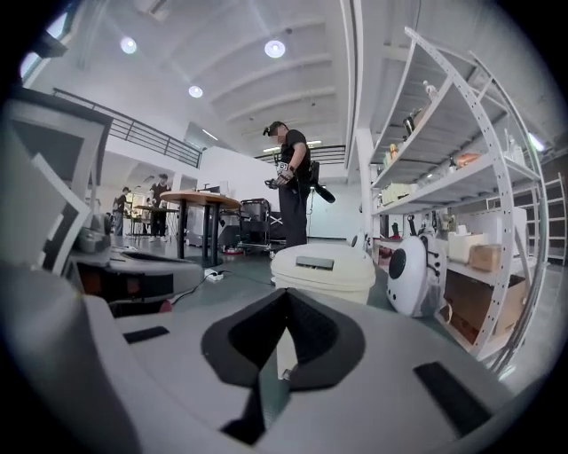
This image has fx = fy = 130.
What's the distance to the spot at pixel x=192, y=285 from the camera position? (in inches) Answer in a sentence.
The range from the camera to the spot at pixel x=192, y=285 is 4.3 inches.
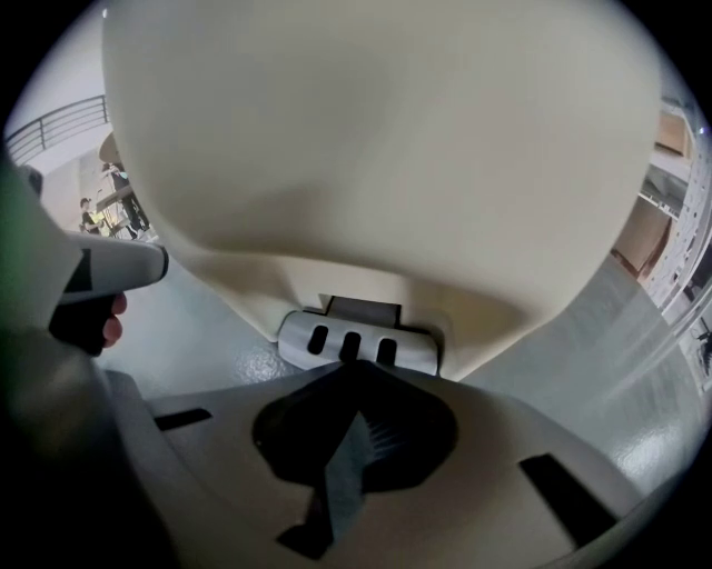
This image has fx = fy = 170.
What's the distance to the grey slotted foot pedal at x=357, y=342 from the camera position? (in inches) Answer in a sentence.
The range from the camera to the grey slotted foot pedal at x=357, y=342 is 4.7 inches.
